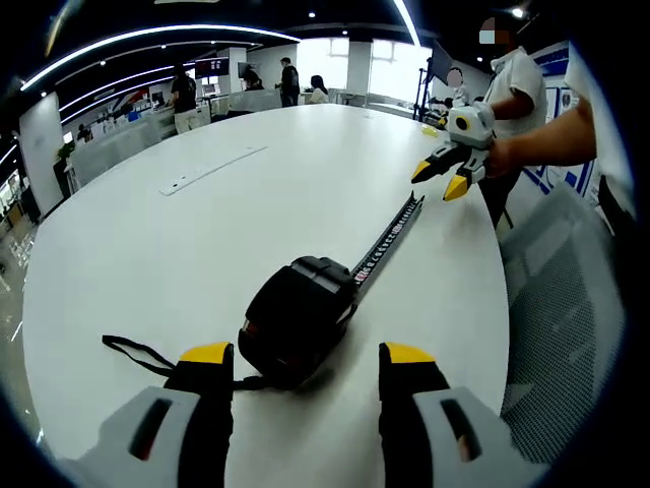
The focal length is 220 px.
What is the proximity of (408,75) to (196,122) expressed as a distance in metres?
4.820

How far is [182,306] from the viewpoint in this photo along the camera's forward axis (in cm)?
17.6

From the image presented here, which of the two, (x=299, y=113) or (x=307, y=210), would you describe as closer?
(x=307, y=210)

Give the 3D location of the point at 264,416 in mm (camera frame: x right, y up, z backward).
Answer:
(-38, -121, -117)

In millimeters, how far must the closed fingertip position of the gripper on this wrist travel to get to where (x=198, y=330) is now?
120

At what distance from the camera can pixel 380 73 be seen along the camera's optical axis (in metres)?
3.948

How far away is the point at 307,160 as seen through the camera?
45.3cm

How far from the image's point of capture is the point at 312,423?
4.58 inches

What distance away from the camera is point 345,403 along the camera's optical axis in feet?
0.423

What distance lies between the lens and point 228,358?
88 mm

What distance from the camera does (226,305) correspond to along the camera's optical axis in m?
0.184

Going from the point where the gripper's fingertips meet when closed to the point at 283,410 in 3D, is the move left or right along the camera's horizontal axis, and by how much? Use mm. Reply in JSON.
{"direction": "left", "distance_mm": 28}

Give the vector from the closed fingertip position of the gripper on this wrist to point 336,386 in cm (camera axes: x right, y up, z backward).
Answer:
(1.1, -4.6, -2.3)

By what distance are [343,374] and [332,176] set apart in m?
0.342

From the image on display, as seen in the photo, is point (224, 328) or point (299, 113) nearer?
point (224, 328)

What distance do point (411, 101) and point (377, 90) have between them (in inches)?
37.23

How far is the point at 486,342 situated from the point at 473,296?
0.062 meters

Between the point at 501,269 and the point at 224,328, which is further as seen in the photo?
the point at 501,269

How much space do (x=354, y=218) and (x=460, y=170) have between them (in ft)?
0.647

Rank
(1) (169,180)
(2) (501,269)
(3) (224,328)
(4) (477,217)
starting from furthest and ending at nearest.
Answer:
(1) (169,180), (4) (477,217), (2) (501,269), (3) (224,328)

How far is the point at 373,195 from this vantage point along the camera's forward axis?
0.348m

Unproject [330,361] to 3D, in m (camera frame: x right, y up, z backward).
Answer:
(0.011, -0.090, -0.154)

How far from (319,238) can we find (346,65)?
6334 millimetres

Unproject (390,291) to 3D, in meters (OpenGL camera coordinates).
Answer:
(0.075, -0.043, -0.208)

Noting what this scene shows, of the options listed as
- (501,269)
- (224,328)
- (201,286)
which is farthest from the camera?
(501,269)

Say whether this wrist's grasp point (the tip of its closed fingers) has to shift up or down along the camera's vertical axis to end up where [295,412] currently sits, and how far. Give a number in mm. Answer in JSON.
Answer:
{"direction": "down", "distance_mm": 60}

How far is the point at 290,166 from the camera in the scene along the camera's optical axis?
420 mm
